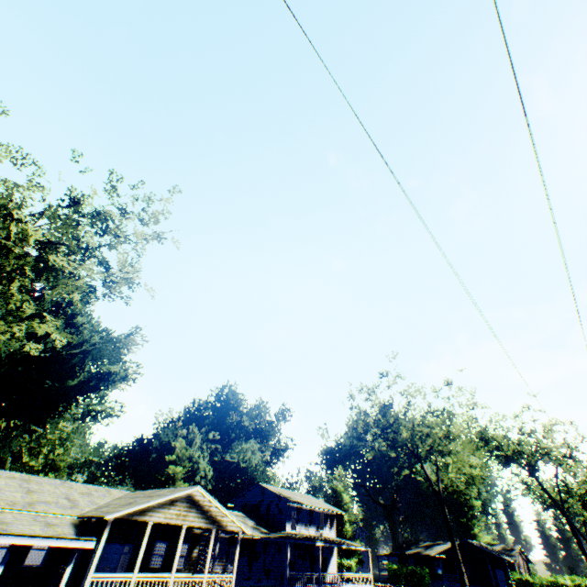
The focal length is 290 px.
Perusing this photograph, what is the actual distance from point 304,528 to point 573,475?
43727 mm

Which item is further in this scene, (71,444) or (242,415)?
(71,444)

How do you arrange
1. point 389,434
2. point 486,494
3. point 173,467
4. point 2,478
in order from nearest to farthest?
point 2,478 < point 389,434 < point 173,467 < point 486,494

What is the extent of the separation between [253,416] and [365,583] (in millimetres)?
32957

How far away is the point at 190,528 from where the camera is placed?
24.6 meters

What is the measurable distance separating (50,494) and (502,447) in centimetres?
6516

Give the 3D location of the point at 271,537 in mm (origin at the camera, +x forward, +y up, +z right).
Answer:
(29719, -24750, -2275)

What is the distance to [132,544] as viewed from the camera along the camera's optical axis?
2048cm

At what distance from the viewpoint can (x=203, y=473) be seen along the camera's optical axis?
159 feet

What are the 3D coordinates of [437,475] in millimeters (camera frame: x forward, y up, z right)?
(35500, -22021, 17473)

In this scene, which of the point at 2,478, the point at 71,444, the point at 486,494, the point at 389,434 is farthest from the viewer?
the point at 486,494

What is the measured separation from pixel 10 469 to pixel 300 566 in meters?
60.5

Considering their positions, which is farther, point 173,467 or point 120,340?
point 120,340

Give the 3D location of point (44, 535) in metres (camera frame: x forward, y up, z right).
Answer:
(14.89, -12.26, -12.63)

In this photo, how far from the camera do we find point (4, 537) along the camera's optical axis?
45.7 feet

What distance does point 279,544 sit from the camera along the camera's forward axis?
108 feet

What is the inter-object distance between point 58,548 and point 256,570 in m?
20.0

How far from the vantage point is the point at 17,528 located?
584 inches

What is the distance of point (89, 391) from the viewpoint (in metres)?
46.0

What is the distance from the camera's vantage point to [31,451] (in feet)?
197

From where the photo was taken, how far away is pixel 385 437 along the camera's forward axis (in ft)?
125

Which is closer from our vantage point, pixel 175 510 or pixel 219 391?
pixel 175 510

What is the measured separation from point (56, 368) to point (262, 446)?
38.4 m
